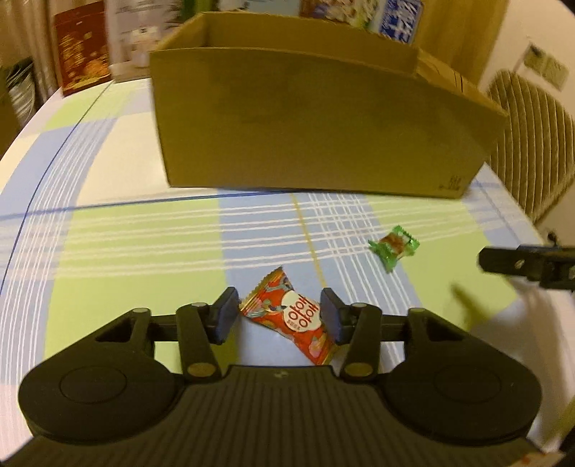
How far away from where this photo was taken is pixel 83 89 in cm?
34.9

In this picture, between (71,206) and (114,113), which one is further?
(114,113)

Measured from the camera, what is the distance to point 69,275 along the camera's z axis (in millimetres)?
162

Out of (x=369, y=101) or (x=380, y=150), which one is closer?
(x=369, y=101)

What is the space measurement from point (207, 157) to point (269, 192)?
0.067m

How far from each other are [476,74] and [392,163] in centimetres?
88.3

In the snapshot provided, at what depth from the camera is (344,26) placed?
28.6 cm

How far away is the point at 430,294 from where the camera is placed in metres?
0.199

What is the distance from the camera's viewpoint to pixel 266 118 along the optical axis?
0.184m

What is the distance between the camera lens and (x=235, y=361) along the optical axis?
149 millimetres

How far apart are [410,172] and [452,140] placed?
0.056m

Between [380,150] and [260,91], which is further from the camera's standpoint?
[380,150]

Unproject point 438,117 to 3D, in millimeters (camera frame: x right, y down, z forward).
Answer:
(133, -95, 188)

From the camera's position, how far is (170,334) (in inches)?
3.73

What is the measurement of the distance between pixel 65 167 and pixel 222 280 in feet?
0.784

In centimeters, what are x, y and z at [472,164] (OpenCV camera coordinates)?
(21.2, -7.1, 23.7)

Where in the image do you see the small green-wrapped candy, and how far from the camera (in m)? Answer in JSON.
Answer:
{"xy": [393, 246], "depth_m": 0.209}

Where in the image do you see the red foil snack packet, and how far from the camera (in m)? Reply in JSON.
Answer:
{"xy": [289, 315], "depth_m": 0.148}

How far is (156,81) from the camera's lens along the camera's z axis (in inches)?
5.80

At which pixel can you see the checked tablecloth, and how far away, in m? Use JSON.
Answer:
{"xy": [125, 248], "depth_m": 0.188}
